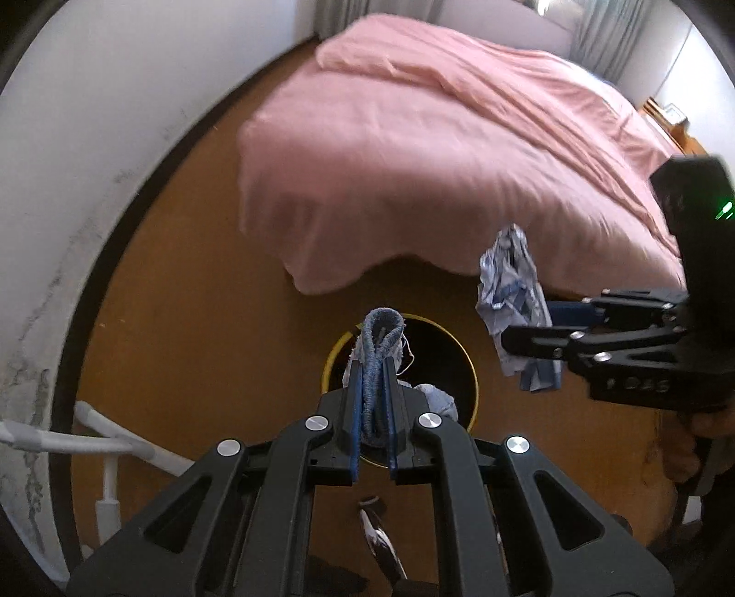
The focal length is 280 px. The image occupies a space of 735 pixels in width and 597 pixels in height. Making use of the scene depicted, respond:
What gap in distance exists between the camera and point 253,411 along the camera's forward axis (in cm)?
57.6

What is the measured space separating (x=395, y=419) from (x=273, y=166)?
37.7 centimetres

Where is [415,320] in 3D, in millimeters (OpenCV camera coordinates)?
(76, 36, 458)

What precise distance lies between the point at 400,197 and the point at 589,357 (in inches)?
12.04

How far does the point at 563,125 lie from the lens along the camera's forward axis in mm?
731

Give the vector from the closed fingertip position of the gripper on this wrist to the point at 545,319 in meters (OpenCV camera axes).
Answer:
(0.113, -0.021, 0.024)

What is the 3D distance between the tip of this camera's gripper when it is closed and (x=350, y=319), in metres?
0.59

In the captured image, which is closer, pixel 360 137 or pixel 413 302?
pixel 360 137

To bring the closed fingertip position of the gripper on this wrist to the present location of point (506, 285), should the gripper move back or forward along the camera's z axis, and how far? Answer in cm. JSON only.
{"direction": "forward", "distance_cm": 3.5}

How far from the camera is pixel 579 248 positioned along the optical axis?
43.9 cm

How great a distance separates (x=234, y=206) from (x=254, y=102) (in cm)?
82.7

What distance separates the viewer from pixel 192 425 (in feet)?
1.73

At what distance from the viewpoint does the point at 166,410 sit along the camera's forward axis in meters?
0.53

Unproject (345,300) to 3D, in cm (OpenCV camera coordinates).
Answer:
(-6.1, 0.5, 74.3)

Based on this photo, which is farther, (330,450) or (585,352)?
(585,352)

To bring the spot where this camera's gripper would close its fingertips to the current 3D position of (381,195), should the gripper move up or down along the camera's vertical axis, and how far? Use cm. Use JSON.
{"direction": "up", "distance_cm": 16.8}

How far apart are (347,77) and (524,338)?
2.080 ft

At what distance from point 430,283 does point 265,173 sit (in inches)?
22.77

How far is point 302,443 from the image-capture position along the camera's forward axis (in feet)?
0.22

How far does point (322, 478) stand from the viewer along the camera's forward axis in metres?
0.06

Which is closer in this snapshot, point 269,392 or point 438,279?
point 269,392

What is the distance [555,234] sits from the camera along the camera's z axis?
41.8 centimetres

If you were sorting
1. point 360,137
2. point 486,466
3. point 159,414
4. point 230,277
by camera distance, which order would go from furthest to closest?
point 230,277
point 159,414
point 360,137
point 486,466

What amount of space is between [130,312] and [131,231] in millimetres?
310

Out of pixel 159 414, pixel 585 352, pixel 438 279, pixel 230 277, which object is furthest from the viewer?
pixel 438 279

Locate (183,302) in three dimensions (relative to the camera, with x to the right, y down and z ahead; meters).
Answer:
(-0.505, 0.012, 0.654)

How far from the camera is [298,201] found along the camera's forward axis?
36.5 cm
